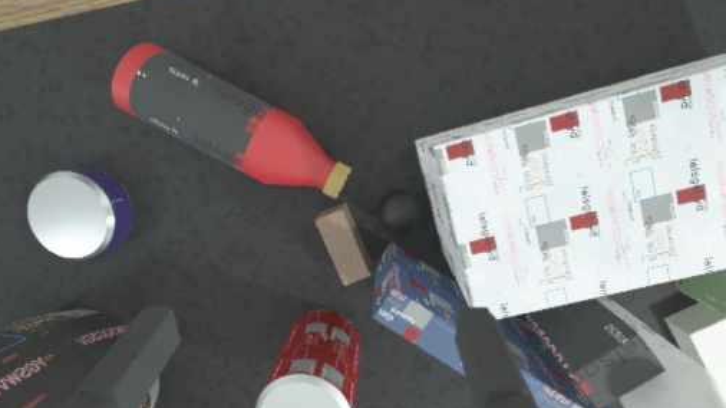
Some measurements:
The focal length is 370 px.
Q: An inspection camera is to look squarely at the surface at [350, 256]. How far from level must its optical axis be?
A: 89 degrees
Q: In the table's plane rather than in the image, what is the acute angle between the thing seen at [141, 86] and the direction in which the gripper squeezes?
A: 28 degrees
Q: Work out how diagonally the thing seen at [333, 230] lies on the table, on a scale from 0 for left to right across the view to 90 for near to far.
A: 67 degrees
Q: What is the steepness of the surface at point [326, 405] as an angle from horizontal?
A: 0 degrees
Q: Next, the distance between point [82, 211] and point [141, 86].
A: 14.0 centimeters
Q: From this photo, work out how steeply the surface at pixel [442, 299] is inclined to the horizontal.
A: 90 degrees
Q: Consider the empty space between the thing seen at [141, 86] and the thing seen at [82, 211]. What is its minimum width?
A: 7.5 centimeters
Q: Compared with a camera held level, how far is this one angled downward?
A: 78 degrees
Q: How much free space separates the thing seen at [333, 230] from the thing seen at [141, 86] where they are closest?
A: 1.0 centimeters
